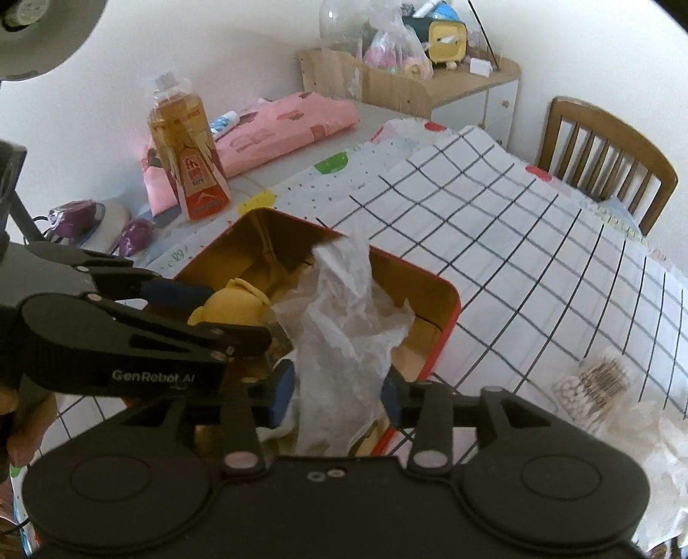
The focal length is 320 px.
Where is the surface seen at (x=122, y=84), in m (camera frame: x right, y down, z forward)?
(-0.390, -0.375, 0.382)

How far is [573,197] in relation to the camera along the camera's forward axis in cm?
34.4

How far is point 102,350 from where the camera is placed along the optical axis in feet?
0.268

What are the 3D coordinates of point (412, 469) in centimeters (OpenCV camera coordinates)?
(1.4, 3.4, 5.4)

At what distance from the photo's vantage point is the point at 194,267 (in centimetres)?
22.8

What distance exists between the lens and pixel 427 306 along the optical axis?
223 millimetres

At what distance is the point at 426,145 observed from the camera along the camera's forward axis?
43.0 cm

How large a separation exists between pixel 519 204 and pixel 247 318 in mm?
331

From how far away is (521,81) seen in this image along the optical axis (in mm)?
740

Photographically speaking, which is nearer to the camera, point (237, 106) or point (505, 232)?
point (505, 232)

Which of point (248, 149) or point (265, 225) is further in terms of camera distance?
point (248, 149)

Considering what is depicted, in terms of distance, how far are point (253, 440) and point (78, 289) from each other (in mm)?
114

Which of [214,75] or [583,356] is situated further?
[214,75]

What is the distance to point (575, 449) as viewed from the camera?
50mm

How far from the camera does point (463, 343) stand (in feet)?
0.777

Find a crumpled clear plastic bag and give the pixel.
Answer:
(344, 336)

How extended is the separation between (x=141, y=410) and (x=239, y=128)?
1.890ft

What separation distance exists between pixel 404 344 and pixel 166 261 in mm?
264
